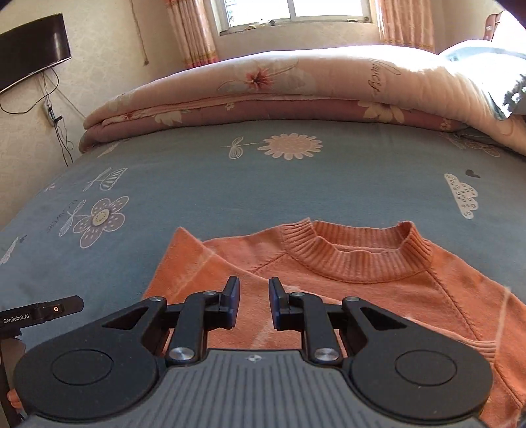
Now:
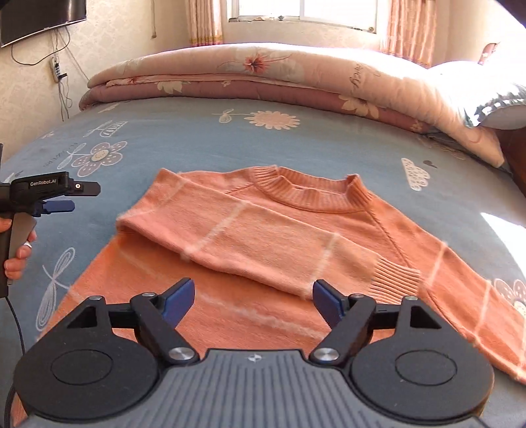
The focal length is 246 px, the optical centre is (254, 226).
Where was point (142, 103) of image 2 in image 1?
[142, 141]
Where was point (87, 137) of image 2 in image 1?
[87, 191]
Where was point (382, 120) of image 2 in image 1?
[409, 123]
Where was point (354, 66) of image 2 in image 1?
[371, 67]
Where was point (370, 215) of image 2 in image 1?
[432, 275]
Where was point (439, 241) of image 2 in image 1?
[501, 288]
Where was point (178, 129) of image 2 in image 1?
[183, 173]
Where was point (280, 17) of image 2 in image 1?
[271, 22]
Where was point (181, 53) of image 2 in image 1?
[175, 78]
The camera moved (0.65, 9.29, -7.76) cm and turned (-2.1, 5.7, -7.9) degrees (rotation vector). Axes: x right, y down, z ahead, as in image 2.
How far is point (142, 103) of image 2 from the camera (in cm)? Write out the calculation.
Same point in image 1: (142, 141)
Lens distortion: too large to triangulate
Depth by eye ≈ 84.6 cm
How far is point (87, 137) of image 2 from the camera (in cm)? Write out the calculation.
Same point in image 1: (87, 191)
Lens distortion: too large to triangulate
Depth by eye ≈ 63.0 cm
